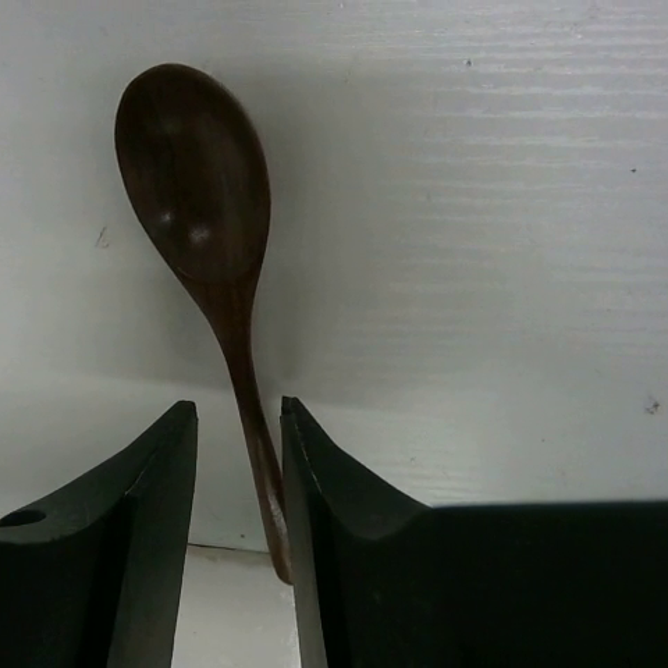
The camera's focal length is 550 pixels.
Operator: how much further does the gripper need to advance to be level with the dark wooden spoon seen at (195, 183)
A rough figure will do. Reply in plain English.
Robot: Ignoring sideways offset, the dark wooden spoon seen at (195, 183) is ahead of the fingertips along the tool axis by 2 cm.
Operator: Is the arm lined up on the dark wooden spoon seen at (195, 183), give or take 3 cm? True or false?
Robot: false
